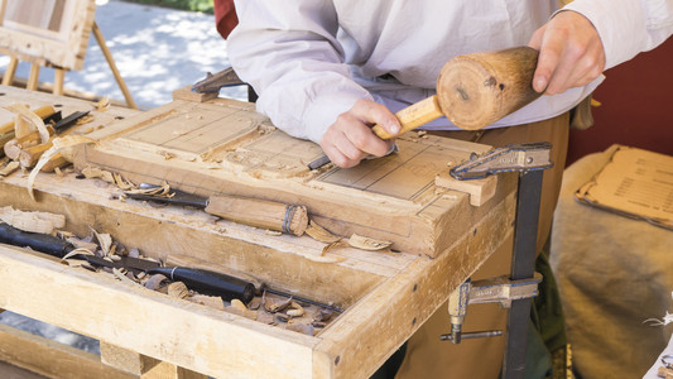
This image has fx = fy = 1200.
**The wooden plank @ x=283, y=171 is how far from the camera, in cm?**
159.0 centimetres

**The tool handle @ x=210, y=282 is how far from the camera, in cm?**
147.5 centimetres

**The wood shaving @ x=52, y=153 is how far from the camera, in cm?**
163.9 centimetres

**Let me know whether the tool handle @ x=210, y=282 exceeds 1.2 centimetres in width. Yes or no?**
Yes

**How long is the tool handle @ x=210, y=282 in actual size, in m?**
0.133 metres

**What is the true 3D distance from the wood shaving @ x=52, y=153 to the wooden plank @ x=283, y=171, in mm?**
322 millimetres

